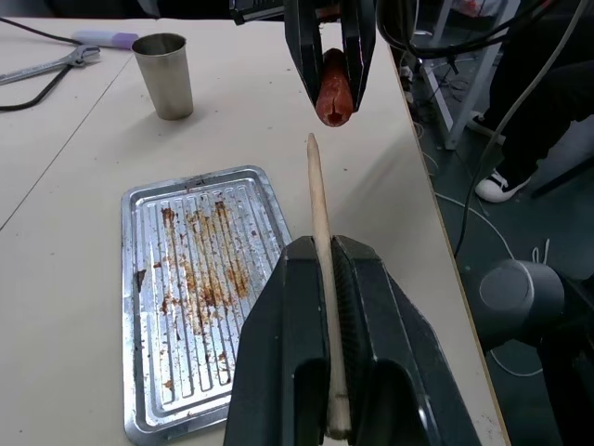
is the surface at (372, 211) closer than 40 centimetres to the camera
Write 1 for yes and 0 for no. -> 1
What's the 3D distance the surface at (83, 272) to the surface at (372, 211) in centimeters? Number only. -> 25.3
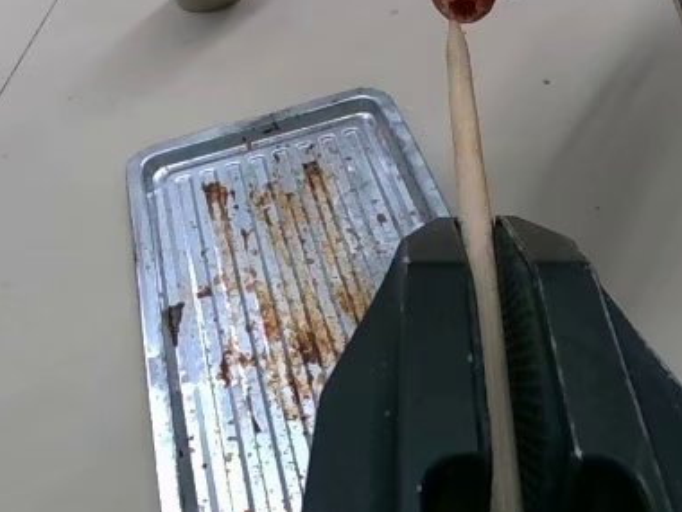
is the surface at (112, 428) closer than 20 centimetres to the camera
Write 1 for yes and 0 for no. -> 0
What's the 3D distance the surface at (119, 128) to the surface at (632, 394) in centimeters? Number only. -> 37.4
